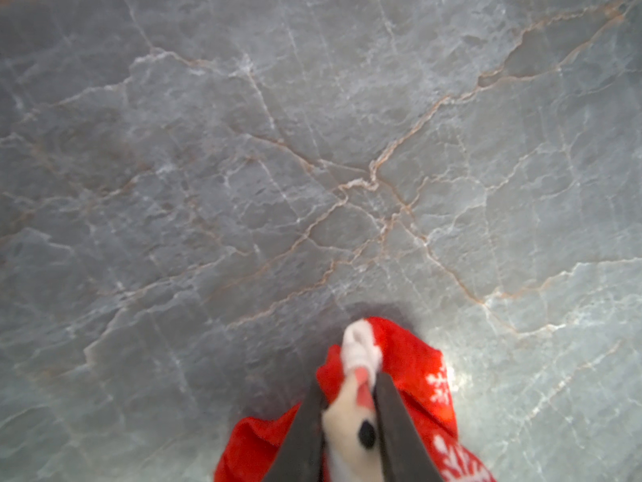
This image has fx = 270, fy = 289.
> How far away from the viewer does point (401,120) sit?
The distance from the camera to point (401,120) is 9.4 centimetres.
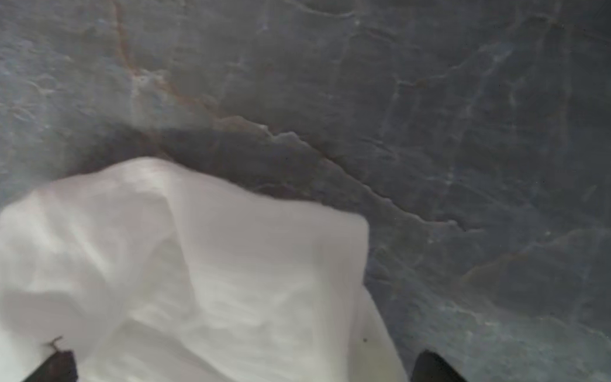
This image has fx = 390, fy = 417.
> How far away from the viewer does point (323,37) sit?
The distance from the camera to point (323,37) is 10.3 centimetres.
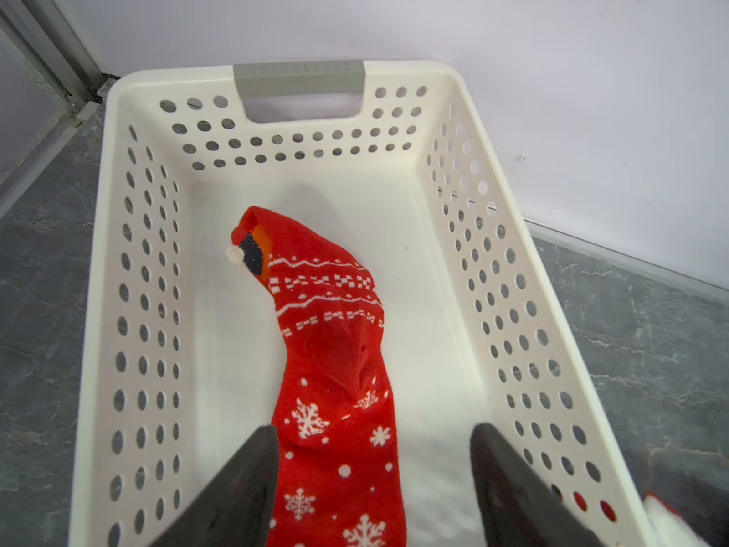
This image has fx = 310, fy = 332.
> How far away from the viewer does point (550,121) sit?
The distance from the camera to point (550,121) is 21.6 centimetres.
